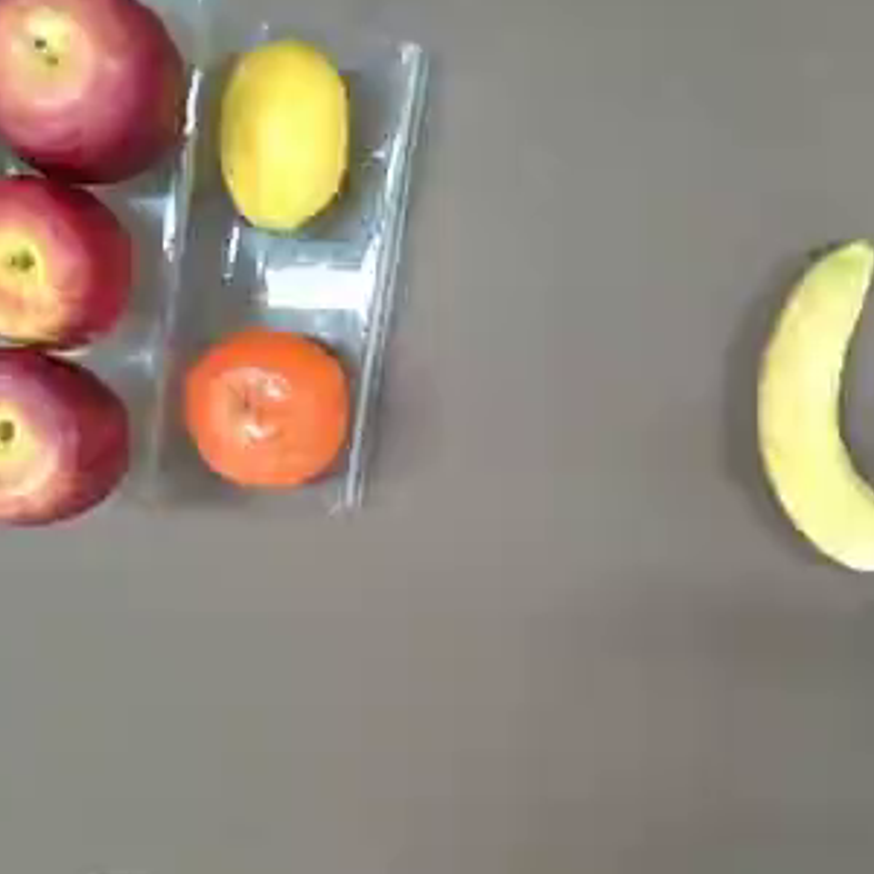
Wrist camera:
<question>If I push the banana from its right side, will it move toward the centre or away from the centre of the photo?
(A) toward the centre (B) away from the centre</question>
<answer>A</answer>
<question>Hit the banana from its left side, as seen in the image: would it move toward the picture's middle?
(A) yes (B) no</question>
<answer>B</answer>
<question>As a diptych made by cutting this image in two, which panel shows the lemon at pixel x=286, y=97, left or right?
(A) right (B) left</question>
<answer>B</answer>
